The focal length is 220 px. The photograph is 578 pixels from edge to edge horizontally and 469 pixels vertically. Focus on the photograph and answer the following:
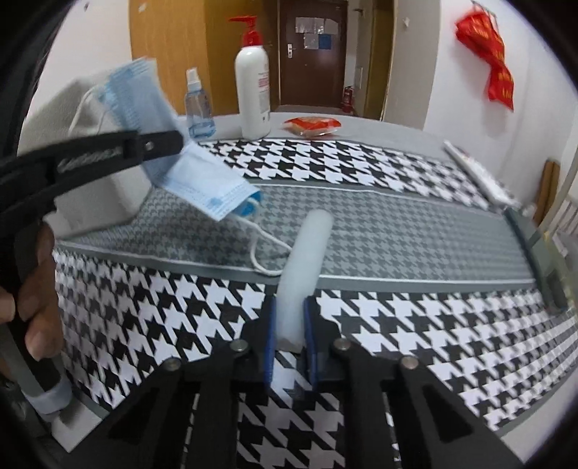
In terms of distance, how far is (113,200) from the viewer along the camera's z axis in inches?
6.38

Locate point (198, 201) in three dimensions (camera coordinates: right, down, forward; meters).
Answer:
(-0.052, -0.026, 0.119)

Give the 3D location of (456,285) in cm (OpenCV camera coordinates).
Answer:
(13.0, 3.2, 13.5)

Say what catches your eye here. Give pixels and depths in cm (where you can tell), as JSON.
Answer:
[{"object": "houndstooth cloth", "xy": [415, 324], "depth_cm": 11.9}, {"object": "white remote", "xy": [477, 169]}, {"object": "white foam roll", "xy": [307, 252], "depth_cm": 14.3}, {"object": "red packet", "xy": [311, 126], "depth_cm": 28.7}, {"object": "mask", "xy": [141, 93], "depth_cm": 8.8}]

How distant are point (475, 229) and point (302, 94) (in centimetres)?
374.1

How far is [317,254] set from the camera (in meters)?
0.14

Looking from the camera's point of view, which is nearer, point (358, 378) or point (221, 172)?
point (358, 378)

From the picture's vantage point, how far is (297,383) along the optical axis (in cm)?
10.0

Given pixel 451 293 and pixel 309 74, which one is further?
pixel 309 74

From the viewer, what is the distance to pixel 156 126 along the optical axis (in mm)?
115

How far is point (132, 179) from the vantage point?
181mm

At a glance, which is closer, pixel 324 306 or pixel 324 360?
pixel 324 360

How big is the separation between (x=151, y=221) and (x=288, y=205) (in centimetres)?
13.6

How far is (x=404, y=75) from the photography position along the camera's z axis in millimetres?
1050

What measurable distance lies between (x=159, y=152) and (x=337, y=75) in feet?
12.33

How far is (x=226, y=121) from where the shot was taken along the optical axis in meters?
0.38

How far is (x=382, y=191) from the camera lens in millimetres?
211

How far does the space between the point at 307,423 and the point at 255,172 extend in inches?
9.12
